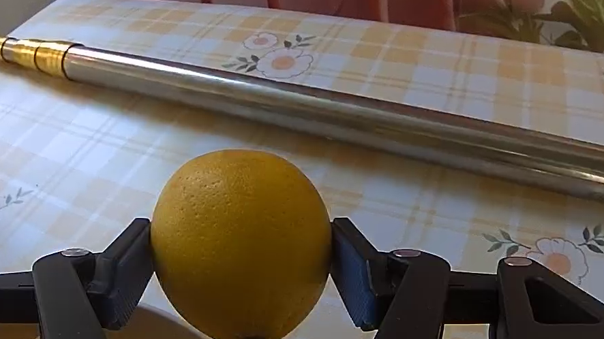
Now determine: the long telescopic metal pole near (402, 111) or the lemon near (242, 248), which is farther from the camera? long telescopic metal pole
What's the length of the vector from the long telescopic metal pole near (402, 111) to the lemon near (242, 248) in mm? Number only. 164
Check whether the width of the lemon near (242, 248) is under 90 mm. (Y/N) Y.
